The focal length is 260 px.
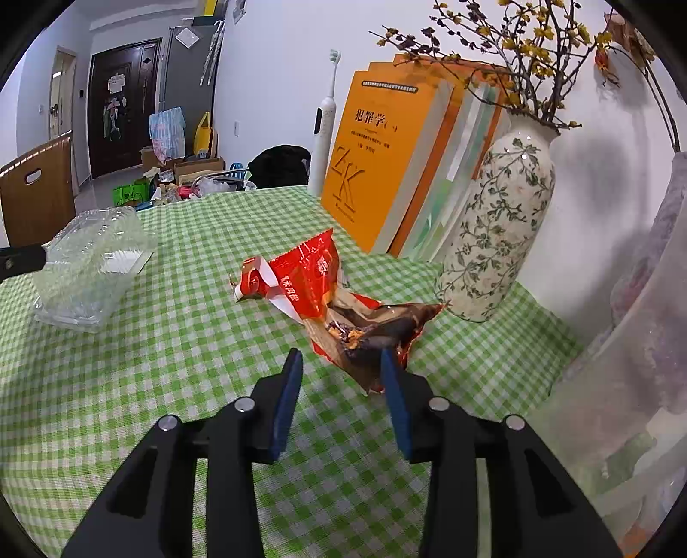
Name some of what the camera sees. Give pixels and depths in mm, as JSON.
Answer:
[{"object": "torn red foil snack wrapper", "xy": [309, 283], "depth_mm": 192}]

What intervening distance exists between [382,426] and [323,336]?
0.07 metres

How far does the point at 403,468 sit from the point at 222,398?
0.11 metres

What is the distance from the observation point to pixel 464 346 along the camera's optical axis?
8.01 inches

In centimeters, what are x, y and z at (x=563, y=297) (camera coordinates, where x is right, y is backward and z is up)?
(26.3, -23.0, -0.9)

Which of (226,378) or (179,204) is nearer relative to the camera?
(226,378)

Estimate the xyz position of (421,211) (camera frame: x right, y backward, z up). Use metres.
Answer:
(0.086, -0.264, 0.083)

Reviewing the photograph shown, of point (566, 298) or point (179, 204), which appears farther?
point (179, 204)

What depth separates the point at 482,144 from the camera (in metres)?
0.21

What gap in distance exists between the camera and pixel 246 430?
6.7cm

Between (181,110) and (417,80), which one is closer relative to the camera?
(417,80)

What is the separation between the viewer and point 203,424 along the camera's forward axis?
7.0 cm

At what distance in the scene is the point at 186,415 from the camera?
4.81 inches

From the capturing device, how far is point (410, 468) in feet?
0.40

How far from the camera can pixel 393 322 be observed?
0.15m

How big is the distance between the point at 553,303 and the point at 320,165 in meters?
0.38

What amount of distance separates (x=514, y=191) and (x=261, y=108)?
42.20 inches

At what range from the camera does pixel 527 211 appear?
0.511 feet
